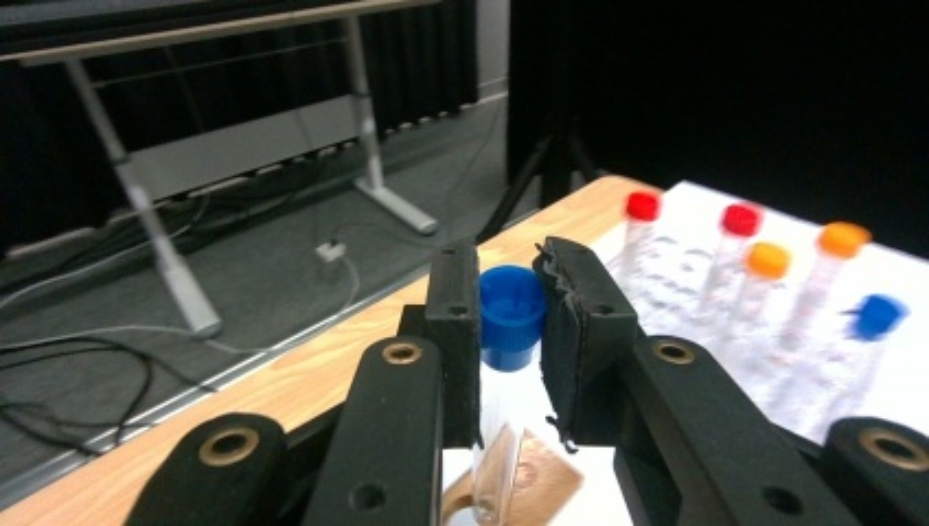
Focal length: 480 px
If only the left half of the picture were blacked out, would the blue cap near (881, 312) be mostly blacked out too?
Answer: no
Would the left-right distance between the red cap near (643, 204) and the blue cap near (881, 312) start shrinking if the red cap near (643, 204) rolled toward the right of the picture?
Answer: yes
